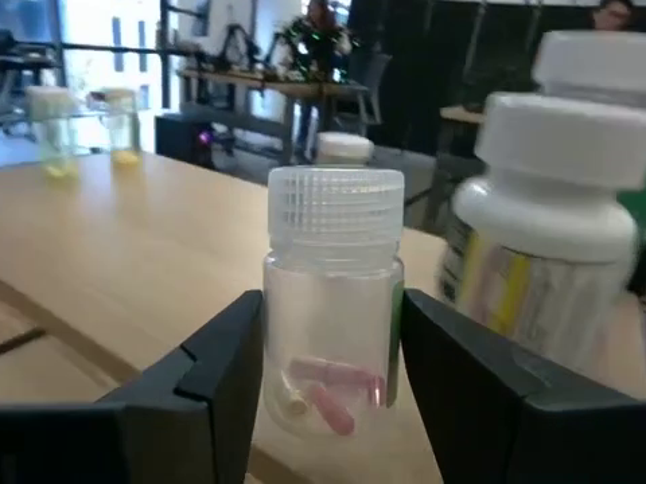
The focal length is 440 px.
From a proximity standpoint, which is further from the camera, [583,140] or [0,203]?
[0,203]

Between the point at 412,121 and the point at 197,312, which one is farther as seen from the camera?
the point at 412,121

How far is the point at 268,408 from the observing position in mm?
107

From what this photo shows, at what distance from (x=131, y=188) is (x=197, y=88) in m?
3.688

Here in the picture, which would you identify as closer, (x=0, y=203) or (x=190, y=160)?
(x=0, y=203)

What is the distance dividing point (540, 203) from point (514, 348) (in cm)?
5.8

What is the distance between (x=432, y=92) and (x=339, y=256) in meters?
4.584

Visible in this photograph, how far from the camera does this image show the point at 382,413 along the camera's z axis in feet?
0.339

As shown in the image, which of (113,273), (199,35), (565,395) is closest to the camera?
(565,395)

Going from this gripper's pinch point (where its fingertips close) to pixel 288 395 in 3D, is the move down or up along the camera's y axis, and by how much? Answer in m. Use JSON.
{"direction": "down", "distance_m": 0.018}

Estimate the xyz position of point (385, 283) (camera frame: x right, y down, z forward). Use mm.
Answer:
(13, 9, 94)

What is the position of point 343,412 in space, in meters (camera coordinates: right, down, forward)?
(0.005, 0.038, 0.099)

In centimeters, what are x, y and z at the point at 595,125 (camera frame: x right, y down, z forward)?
(6.5, -2.8, 10.7)

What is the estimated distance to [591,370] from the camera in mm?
173

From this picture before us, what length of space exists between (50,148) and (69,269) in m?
0.135

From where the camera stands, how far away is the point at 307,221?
0.091 meters

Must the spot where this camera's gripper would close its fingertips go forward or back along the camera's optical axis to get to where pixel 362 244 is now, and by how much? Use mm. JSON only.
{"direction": "back", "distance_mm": 18}

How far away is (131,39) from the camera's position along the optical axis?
453.3 centimetres

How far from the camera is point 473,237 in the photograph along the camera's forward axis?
5.27 inches

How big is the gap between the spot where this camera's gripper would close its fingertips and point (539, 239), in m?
0.055

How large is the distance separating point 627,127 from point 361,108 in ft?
13.743

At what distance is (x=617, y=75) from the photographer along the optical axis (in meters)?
0.152

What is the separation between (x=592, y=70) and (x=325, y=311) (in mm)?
136

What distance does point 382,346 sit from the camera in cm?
9.8

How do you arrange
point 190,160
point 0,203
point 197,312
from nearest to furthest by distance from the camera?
point 197,312, point 0,203, point 190,160

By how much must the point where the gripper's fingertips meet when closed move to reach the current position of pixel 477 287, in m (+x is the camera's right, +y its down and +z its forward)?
(0.041, -0.004, 0.024)

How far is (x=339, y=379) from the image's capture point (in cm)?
9.7
